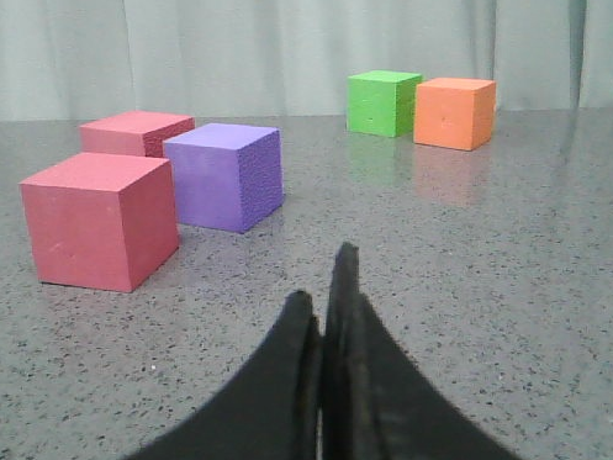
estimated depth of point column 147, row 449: 64 millimeters
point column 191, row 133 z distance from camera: 433 millimeters
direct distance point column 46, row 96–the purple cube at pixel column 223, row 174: 458 millimeters
